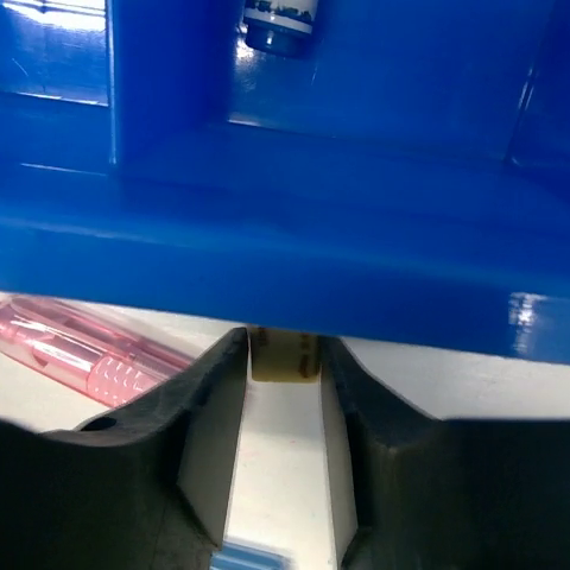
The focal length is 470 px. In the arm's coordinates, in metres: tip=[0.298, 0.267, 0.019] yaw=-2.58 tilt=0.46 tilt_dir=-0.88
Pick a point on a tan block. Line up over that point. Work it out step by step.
Tan block: at (284, 360)
Going straight down, the gripper lands at: (282, 341)
Gap right in the image ≈ 0.002 m
Gap up in the image ≈ 0.002 m
Image right, in the arm's axes = (cos(yaw), sin(yaw)) = (cos(-2.58), sin(-2.58)) = (-0.846, -0.533)
Image up, in the arm's axes = (-sin(yaw), cos(yaw)) = (0.533, -0.846)
Move = gap right * image right + gap up * image up = 0.002 * (-0.846, -0.533) + 0.002 * (0.533, -0.846) = (-0.001, -0.003) m
Goal = tip + move = (0.298, 0.267) + (-0.001, -0.003) = (0.297, 0.264) m
Length of the move = sqrt((-0.001)^2 + (-0.003)^2) = 0.003 m
Lined up before moving (within 0.02 m)? 0.003 < 0.02, so yes
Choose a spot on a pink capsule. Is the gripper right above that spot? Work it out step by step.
Pink capsule: at (76, 349)
Going straight down, the gripper lands at: (282, 341)
Gap right in the image ≈ -0.065 m
Gap up in the image ≈ -0.003 m
Image right, in the arm's axes = (cos(yaw), sin(yaw)) = (cos(-2.58), sin(-2.58)) = (-0.846, -0.533)
Image up, in the arm's axes = (-sin(yaw), cos(yaw)) = (0.533, -0.846)
Move = gap right * image right + gap up * image up = -0.065 * (-0.846, -0.533) + (-0.003) * (0.533, -0.846) = (0.053, 0.037) m
Goal = tip + move = (0.298, 0.267) + (0.053, 0.037) = (0.351, 0.304) m
Length of the move = sqrt(0.053^2 + 0.037^2) = 0.065 m
Lined up (within 0.02 m)? 0.065 >= 0.02, so no
